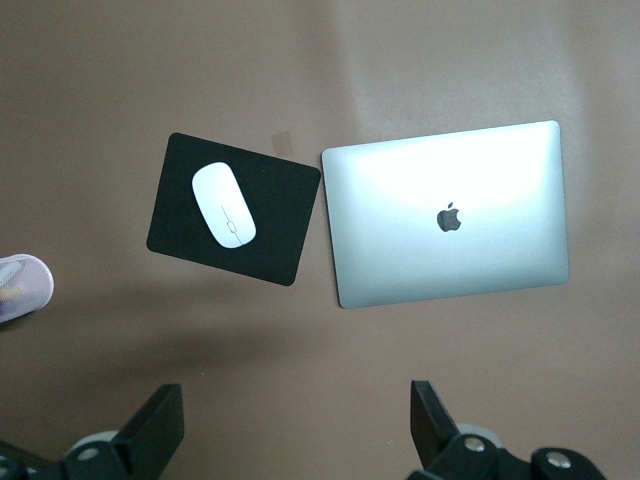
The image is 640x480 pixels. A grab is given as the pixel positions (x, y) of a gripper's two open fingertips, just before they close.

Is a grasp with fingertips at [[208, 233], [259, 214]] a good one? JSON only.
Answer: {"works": true}

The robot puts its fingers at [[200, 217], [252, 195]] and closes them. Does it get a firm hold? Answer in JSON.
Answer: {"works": true}

